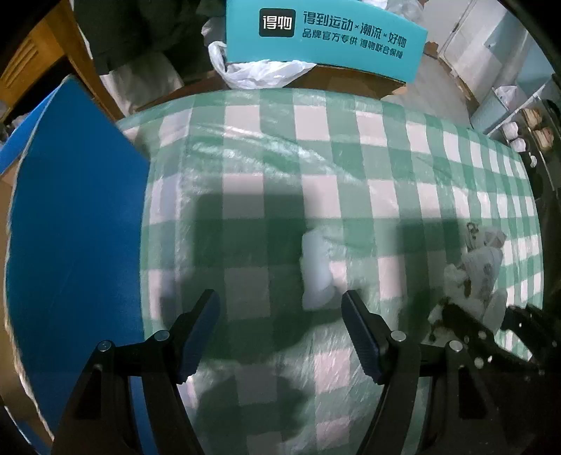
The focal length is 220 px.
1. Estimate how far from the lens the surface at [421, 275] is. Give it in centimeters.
16.3 centimeters
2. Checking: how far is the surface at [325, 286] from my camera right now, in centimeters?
14.0 centimeters
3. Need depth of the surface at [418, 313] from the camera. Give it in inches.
6.2 inches
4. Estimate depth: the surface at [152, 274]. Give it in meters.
0.132 meters
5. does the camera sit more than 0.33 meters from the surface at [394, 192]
no
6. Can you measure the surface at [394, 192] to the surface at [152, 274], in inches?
8.2 inches
